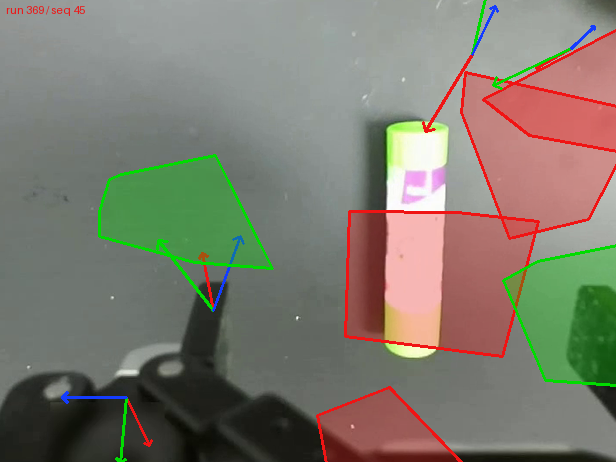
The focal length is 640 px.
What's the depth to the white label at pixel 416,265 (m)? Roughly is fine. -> About 0.28 meters
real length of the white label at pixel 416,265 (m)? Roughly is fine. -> About 0.07 meters
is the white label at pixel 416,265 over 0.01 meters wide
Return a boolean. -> True
